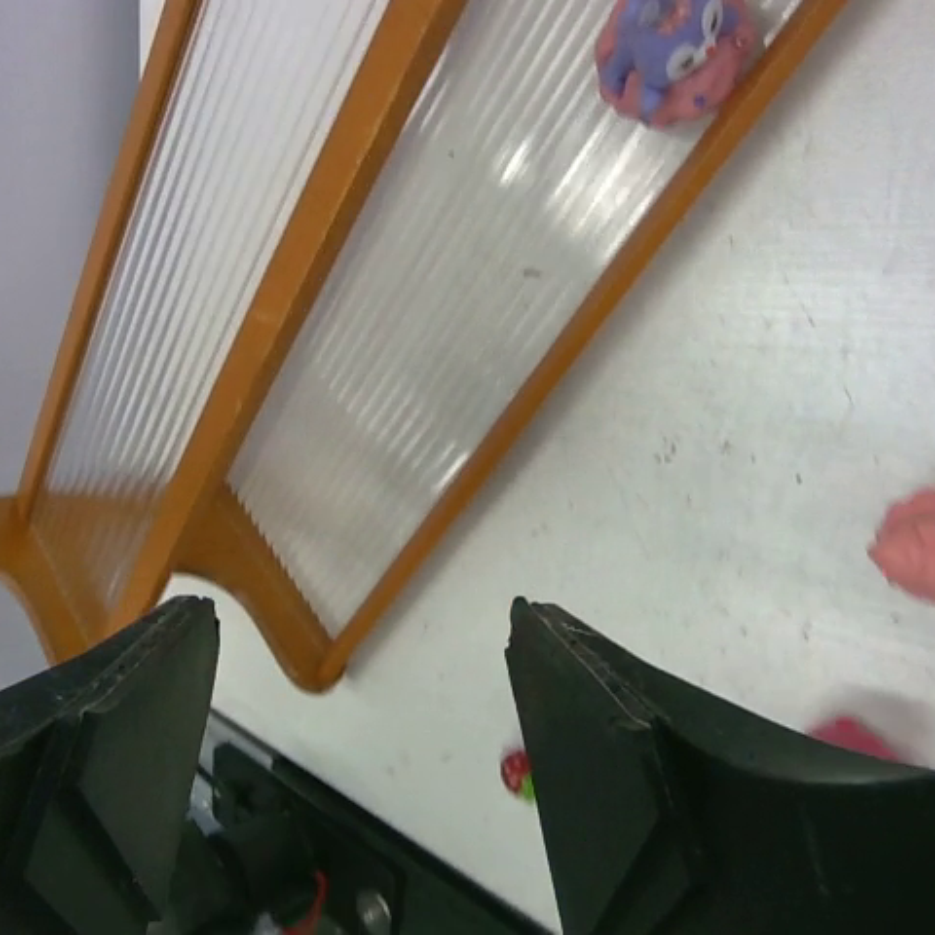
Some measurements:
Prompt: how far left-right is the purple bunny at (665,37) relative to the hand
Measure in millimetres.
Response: right: 113

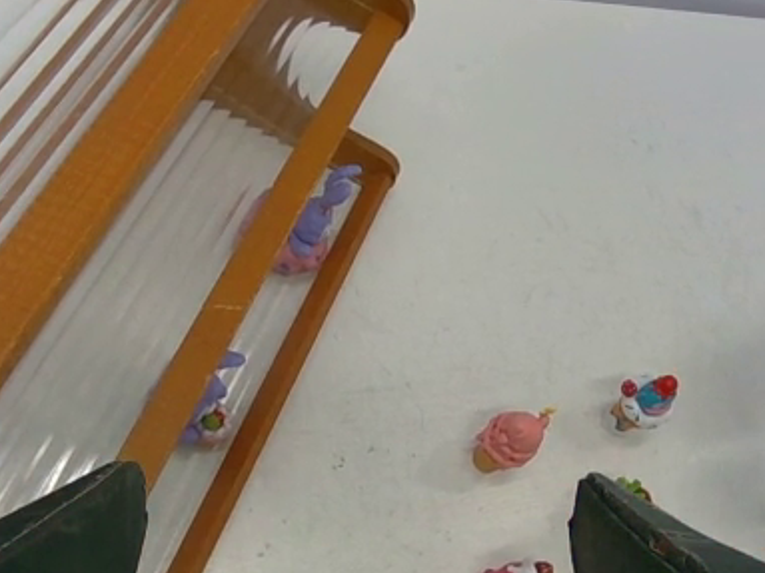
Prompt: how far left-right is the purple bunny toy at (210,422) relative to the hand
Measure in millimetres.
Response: left: 105

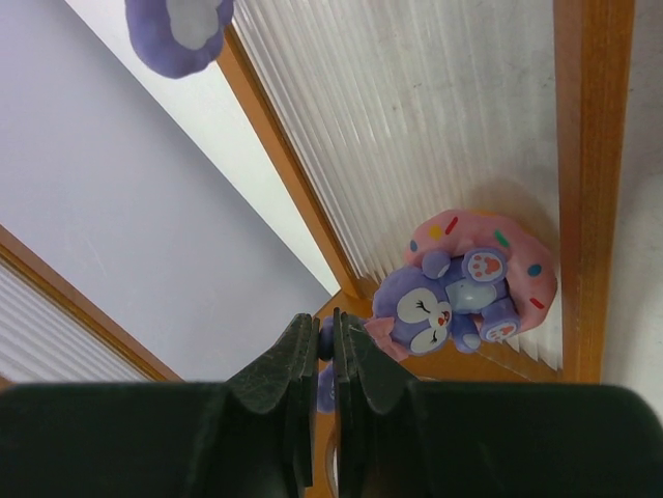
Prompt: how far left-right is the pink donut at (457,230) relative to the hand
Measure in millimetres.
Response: right: 54

